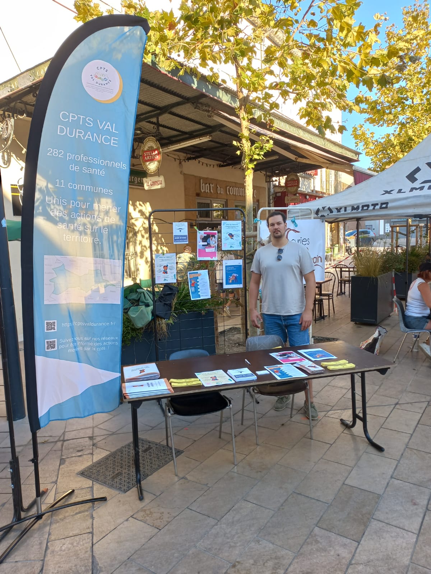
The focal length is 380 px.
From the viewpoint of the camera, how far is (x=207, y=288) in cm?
457

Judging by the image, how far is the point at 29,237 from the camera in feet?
7.57

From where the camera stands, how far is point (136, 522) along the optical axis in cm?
248

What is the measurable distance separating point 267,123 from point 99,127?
562 cm

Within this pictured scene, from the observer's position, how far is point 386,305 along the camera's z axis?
8172 millimetres

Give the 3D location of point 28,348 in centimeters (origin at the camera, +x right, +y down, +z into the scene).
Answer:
(-114, 38, 235)

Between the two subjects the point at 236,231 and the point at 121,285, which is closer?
the point at 121,285

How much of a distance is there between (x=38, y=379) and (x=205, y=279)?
246 cm

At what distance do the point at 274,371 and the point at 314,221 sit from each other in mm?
2966

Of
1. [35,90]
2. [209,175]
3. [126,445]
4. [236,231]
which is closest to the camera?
[126,445]

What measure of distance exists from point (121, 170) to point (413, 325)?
4.63 metres

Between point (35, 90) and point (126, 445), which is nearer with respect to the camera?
point (126, 445)

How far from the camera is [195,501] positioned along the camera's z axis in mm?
2666

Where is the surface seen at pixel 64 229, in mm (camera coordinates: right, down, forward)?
(-949, -360, 2412)

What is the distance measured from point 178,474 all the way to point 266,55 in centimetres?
503

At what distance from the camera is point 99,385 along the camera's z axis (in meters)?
2.61

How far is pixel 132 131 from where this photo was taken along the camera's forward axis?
2602 millimetres

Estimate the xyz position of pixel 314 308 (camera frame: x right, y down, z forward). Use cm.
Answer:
(206, 45, 797)

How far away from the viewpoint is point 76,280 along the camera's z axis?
248 cm

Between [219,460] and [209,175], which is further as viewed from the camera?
[209,175]

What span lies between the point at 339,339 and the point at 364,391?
10.9ft

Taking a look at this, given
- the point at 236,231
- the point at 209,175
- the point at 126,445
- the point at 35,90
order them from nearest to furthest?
the point at 126,445
the point at 236,231
the point at 35,90
the point at 209,175

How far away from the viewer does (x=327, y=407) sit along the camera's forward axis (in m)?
4.13
